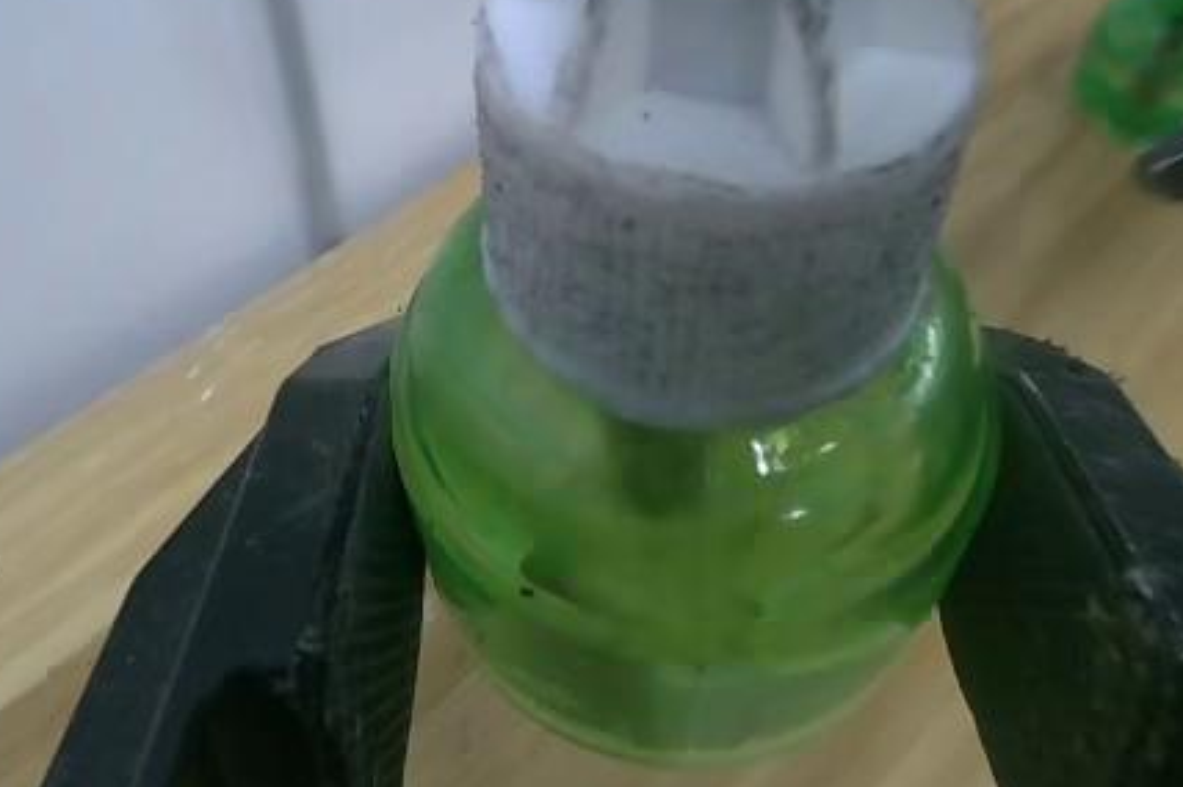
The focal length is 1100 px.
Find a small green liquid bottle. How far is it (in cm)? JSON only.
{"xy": [678, 597], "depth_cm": 6.4}
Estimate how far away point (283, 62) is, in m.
0.263
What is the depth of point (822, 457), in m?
0.063
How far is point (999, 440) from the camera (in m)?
0.074
